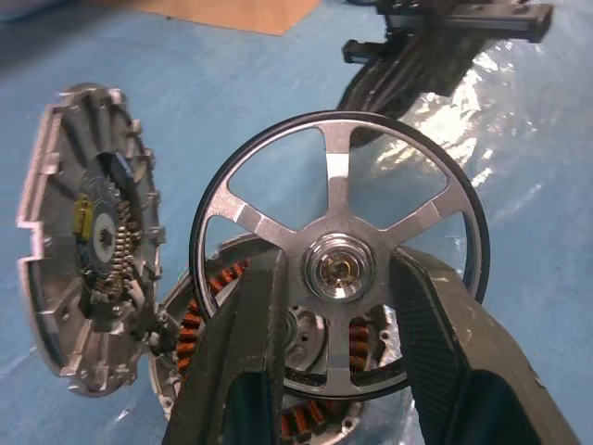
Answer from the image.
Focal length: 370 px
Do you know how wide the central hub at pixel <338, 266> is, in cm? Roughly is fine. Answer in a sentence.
It's about 2 centimeters across.
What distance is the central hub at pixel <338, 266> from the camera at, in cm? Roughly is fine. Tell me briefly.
Somewhere near 10 centimeters.
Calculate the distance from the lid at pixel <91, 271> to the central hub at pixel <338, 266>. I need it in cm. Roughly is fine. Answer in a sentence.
The distance is about 7 centimeters.
